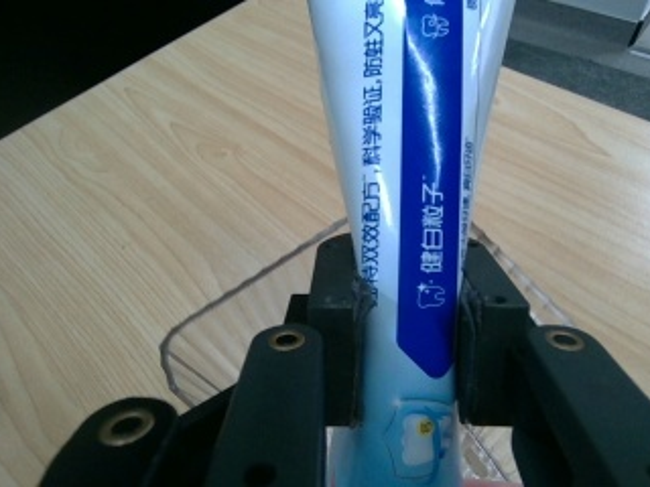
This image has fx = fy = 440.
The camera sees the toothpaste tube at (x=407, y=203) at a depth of 7.7cm.
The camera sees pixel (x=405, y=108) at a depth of 7.5cm.
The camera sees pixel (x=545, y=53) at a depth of 128.4cm.
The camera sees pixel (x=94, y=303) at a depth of 26.5cm.
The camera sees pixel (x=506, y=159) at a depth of 28.1cm.
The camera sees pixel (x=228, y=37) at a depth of 41.7cm.
